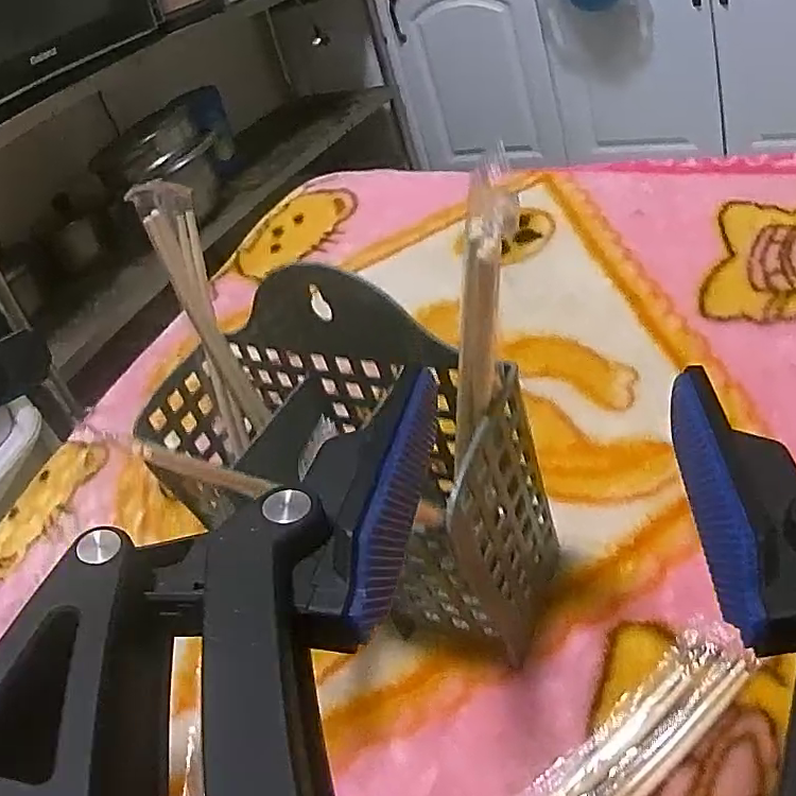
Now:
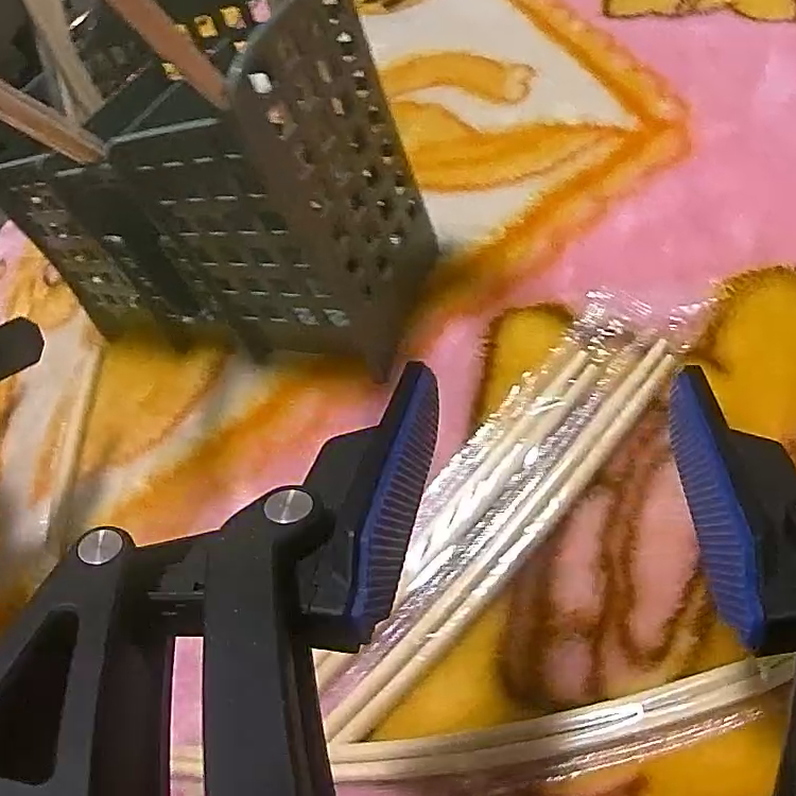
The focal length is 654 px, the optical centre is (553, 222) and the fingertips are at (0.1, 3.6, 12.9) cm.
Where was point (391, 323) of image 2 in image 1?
[525, 626]
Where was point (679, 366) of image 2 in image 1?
[752, 677]
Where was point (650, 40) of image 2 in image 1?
[740, 352]
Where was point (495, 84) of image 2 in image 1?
[602, 385]
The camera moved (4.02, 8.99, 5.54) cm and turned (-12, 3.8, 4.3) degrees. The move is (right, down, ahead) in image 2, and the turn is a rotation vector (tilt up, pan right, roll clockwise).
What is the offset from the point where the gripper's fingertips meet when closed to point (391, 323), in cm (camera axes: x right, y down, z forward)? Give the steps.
In image 1: (525, 626)
Lens distortion: too large to triangulate
Depth by eye ≈ 22.6 cm
Right of the camera ≈ -5.8 cm
Down from the camera ≈ 3.6 cm
Offset = (right, down, depth) - fingertips = (-5.8, 3.6, 22.6) - (0.1, 3.6, 12.9) = (-5.9, 0.0, 9.7) cm
Between the fingers? no
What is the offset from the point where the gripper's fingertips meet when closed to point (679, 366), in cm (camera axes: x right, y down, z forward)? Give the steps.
In image 1: (752, 677)
Lens distortion: too large to triangulate
Depth by eye ≈ 19.7 cm
Right of the camera ≈ 3.9 cm
Down from the camera ≈ 4.5 cm
Offset = (right, down, depth) - fingertips = (3.9, 4.5, 19.7) - (0.1, 3.6, 12.9) = (3.8, 0.9, 6.8) cm
Between the fingers? no
